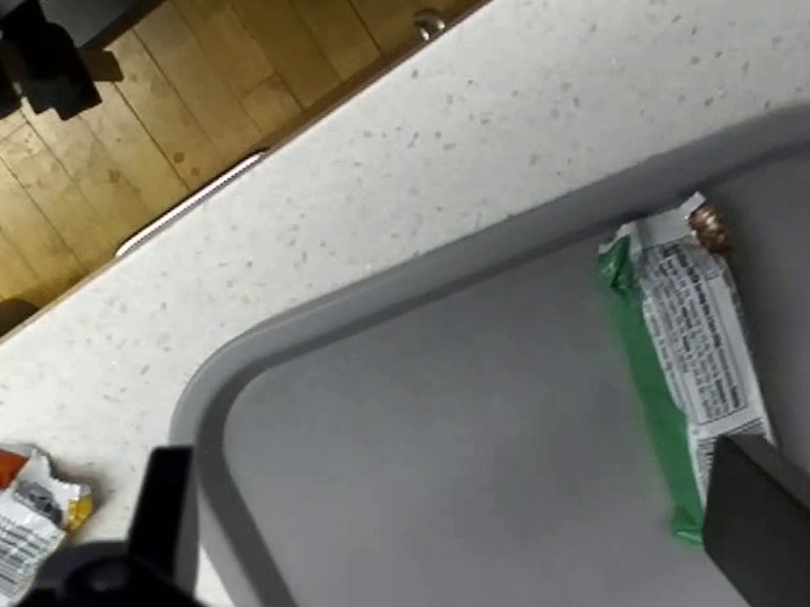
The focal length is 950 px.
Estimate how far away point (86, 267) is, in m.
1.26
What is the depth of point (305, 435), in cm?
38.3
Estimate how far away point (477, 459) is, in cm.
38.4
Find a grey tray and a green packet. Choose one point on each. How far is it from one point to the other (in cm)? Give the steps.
Grey tray: pixel (430, 487), depth ≈ 38.8 cm
Green packet: pixel (679, 321), depth ≈ 33.8 cm
Difference in the image plane ≈ 10.3 cm
Depth difference = 38.8 − 33.8 = 5.0 cm
Straight-line distance = √(difference in the image plane² + depth difference²) = √(10.3² + 5.0²) = 11.4 cm
